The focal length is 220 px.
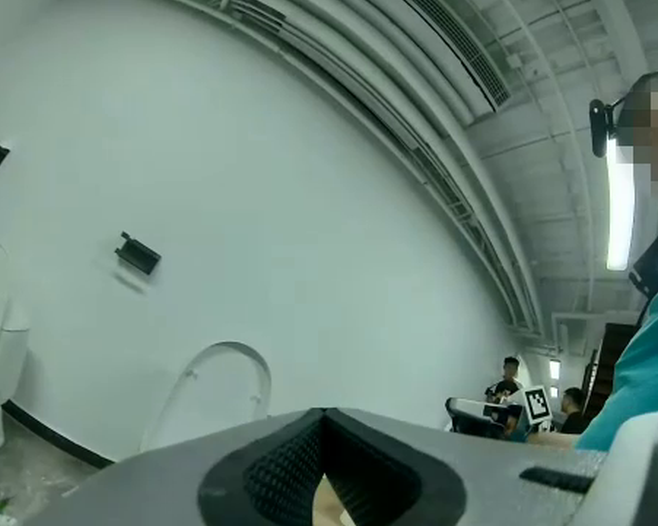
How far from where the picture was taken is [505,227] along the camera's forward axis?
61.12 inches

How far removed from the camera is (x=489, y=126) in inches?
53.06

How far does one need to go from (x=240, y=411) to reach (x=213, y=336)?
0.359 meters

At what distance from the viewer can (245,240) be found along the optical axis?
3.316ft

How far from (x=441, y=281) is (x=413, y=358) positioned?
2.301 feet

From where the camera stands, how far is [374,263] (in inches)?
54.90

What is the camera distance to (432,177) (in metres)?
1.714

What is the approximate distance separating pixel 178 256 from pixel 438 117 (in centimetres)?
158.5

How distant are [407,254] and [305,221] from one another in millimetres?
810

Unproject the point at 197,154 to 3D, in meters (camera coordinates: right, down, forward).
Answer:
(-0.613, -0.542, 0.937)

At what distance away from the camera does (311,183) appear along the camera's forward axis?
123.0 centimetres

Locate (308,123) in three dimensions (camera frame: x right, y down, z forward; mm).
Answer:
(-117, -855, 1273)

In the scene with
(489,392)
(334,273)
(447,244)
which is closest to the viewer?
(334,273)

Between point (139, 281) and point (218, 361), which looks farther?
point (139, 281)

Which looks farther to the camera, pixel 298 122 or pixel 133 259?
pixel 298 122

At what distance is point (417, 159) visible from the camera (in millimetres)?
1645

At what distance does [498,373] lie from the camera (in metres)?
2.492

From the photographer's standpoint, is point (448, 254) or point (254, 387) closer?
point (254, 387)

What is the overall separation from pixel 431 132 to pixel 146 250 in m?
1.684

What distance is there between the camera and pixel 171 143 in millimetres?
876

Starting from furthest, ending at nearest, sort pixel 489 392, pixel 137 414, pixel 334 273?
pixel 489 392, pixel 334 273, pixel 137 414

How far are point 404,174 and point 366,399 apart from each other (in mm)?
1666

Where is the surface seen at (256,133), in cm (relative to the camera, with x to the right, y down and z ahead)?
(-37.7, -70.1, 109.7)
